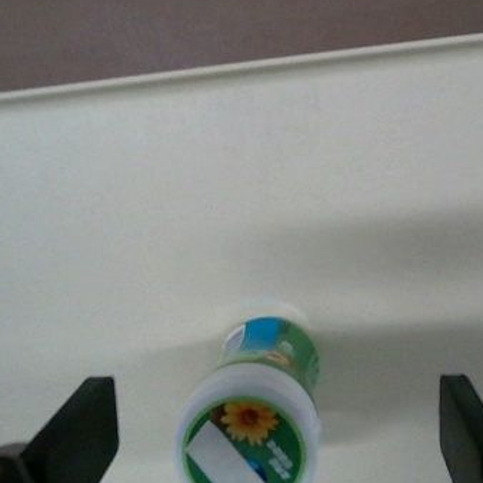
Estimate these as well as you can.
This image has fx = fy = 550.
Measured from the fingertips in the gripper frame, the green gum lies 0.6in to the left, 1.7in down and 1.6in forward.
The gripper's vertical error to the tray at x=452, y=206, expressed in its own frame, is 1.2in up.
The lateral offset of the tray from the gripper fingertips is 3.1in to the right.
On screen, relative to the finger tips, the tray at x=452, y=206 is higher.
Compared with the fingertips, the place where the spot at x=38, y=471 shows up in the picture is lower.
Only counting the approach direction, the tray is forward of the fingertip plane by 5.0in.
